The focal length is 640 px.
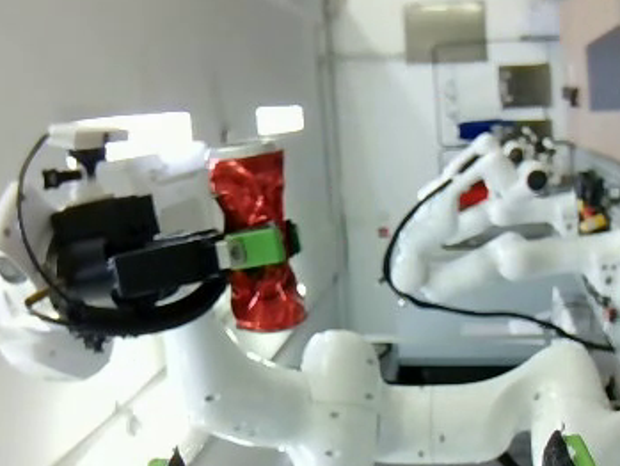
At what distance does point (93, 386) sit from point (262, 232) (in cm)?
219.9

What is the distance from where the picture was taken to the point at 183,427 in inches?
117.17

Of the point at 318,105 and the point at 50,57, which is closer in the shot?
the point at 50,57

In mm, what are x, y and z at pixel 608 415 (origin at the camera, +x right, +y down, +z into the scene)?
(390, 232, 764)

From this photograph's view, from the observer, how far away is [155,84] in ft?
9.946

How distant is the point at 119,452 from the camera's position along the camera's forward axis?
2429mm

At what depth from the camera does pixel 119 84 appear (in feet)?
8.893

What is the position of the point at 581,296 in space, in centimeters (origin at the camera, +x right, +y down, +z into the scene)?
(102.7, 22.6, 230.9)

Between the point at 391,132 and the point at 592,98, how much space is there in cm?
430.3

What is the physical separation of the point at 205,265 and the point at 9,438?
1.827 metres

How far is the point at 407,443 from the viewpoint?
2.695 ft

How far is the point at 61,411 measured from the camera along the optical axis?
85.20 inches

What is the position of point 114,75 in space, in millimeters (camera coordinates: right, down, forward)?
(-841, -686, 2679)

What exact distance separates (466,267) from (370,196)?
4506 millimetres

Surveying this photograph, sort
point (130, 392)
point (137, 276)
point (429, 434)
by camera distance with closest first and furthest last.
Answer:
point (137, 276) → point (429, 434) → point (130, 392)

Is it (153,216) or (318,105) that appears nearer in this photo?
(153,216)

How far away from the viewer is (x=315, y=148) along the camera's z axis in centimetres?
573.9

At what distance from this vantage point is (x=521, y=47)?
6.101 m

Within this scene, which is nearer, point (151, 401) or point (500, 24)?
point (151, 401)

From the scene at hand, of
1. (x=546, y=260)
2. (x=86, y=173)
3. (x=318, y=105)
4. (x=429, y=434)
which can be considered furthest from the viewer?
(x=318, y=105)

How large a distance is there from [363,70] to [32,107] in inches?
180.74

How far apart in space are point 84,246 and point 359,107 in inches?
238.96

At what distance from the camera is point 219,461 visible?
3.388 metres
